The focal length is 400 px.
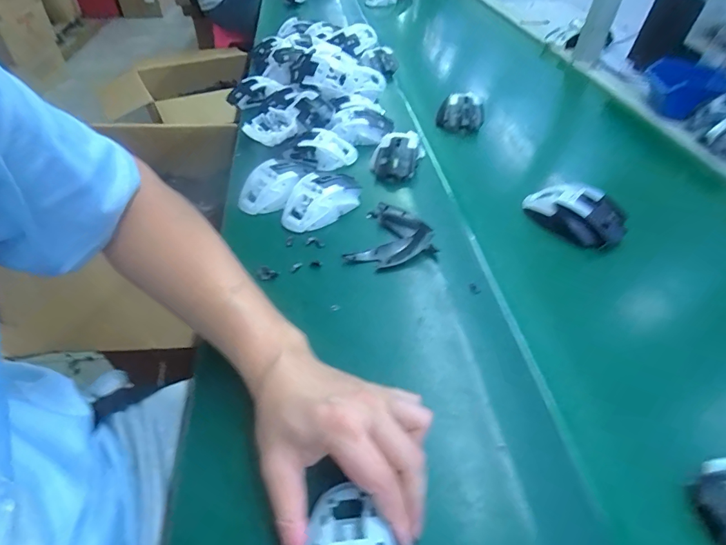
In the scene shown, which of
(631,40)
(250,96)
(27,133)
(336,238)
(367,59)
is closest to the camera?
(27,133)

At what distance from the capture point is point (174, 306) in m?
0.35

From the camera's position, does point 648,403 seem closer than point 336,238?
No

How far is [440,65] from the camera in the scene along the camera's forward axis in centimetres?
196.1

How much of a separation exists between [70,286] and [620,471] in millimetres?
684

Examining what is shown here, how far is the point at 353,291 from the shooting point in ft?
1.39

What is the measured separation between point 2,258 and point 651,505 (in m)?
0.50

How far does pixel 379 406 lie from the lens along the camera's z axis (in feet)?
0.90

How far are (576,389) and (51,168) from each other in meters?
1.15

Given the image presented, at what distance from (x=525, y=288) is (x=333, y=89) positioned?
658mm

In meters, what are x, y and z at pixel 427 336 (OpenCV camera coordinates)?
(0.062, 0.063, 0.384)

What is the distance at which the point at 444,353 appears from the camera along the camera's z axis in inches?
14.59

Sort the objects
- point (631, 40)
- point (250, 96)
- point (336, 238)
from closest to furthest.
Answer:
1. point (336, 238)
2. point (250, 96)
3. point (631, 40)

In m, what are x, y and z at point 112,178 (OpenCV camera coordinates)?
(-0.202, -0.075, 0.315)

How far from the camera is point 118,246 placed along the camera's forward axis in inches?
13.62

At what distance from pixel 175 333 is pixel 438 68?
6.218 feet

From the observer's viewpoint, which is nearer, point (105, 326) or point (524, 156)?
point (105, 326)

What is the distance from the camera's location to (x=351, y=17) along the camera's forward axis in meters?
1.28

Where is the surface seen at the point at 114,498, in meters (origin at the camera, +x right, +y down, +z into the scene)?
(-0.204, 0.186, 0.319)

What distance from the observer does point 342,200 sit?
500 millimetres

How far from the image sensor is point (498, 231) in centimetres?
94.3

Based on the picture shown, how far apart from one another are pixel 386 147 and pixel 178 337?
0.43m

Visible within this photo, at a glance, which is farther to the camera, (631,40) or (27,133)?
(631,40)
